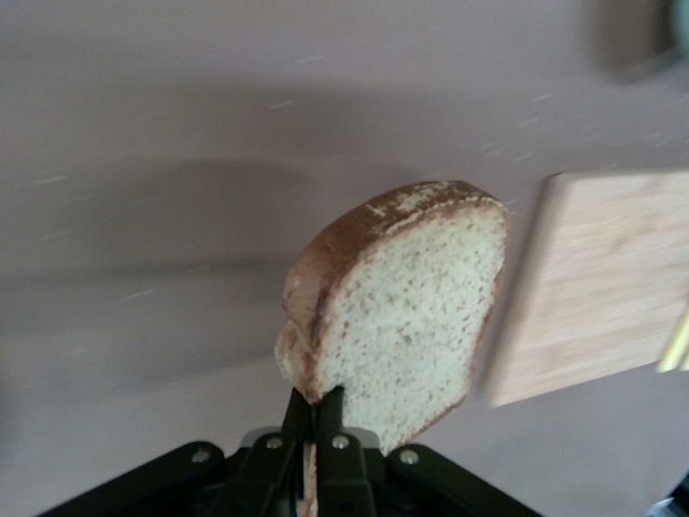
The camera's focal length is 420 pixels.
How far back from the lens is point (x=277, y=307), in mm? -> 282
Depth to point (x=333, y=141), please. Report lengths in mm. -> 240
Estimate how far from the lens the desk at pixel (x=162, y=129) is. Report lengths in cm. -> 20.6
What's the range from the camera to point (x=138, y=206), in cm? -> 22.0
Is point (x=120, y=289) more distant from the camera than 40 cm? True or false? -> False.
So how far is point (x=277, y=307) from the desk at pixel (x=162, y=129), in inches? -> 5.1
